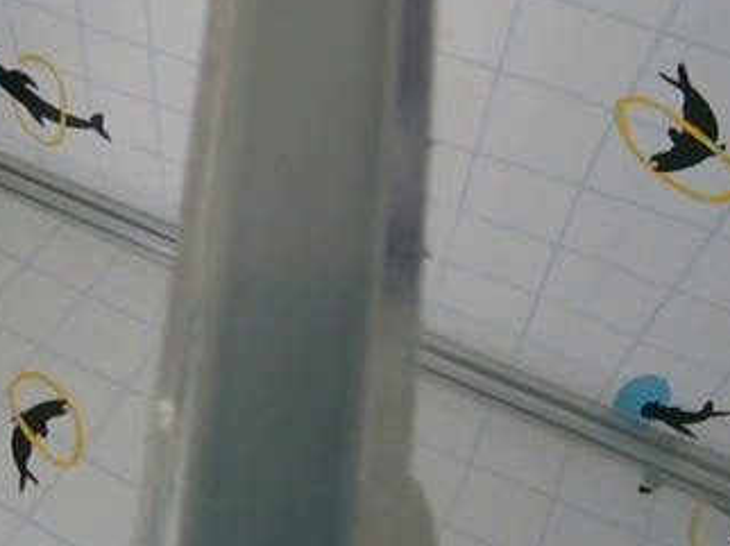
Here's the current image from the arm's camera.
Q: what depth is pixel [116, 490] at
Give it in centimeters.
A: 80.0 centimeters
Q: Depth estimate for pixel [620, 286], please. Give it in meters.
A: 0.768 meters
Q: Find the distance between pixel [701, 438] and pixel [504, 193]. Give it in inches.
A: 12.6 inches
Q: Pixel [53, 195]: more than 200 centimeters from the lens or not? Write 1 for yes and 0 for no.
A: 0
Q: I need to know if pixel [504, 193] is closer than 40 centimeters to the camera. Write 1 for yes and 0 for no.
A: 0
